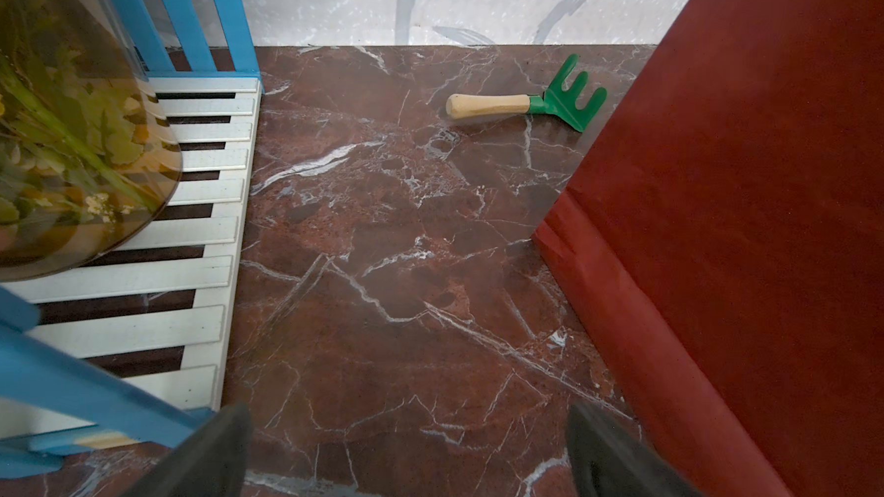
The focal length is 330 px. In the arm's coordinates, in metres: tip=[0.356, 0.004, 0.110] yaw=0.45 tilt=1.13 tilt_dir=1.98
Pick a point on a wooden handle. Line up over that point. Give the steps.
Wooden handle: at (464, 106)
Where the gripper would land: (389, 460)
Gap right in the picture ≈ 0.061 m
Gap up in the picture ≈ 0.266 m
Picture right, in the arm's axes = (cos(yaw), sin(yaw)) = (cos(0.45), sin(0.45)) = (0.900, 0.435)
Picture up, in the arm's axes = (-sin(yaw), cos(yaw)) = (-0.435, 0.900)
Move = gap right × picture right + gap up × picture up = 0.061 × (0.900, 0.435) + 0.266 × (-0.435, 0.900) = (-0.061, 0.266) m
Target = tip + move = (0.356, 0.004) + (-0.061, 0.266) = (0.295, 0.270) m
Length of the move = √((-0.061)² + 0.266²) = 0.273 m
Lined up to begin with (within 0.02 m)? 0.273 ≥ 0.02, so no
